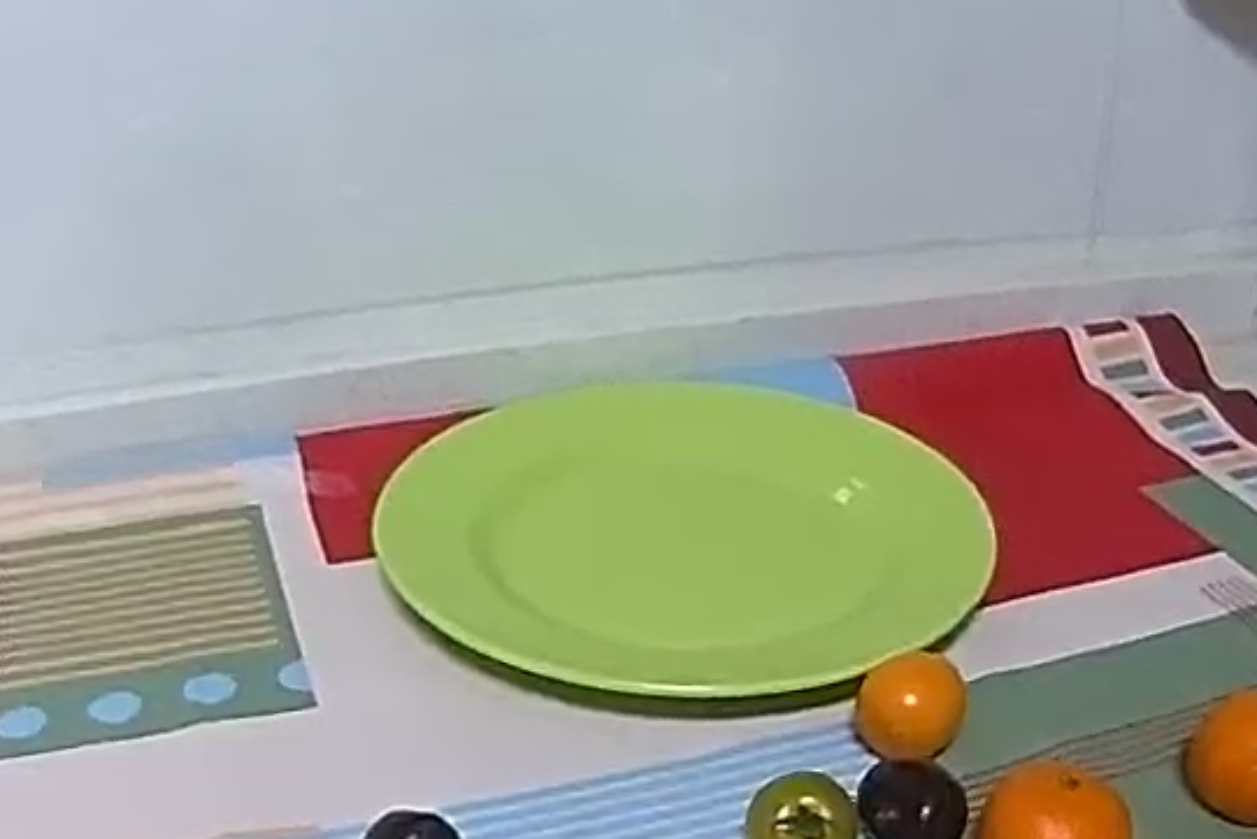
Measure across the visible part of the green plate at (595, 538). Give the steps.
Actual size ≈ 21.8 cm
Opposite edges: (372, 541), (995, 541)
Apparent size = 995 - 372 = 623 px
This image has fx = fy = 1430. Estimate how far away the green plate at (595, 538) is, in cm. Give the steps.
Depth = focal length * actual size / apparent size = 1430 * 21.8 / 623 = 50.0 cm
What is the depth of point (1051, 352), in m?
0.641
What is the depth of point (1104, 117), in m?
0.635
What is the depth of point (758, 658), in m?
0.438
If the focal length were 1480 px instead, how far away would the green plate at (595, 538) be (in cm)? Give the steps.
Depth = focal length * actual size / apparent size = 1480 * 21.8 / 623 = 51.8 cm
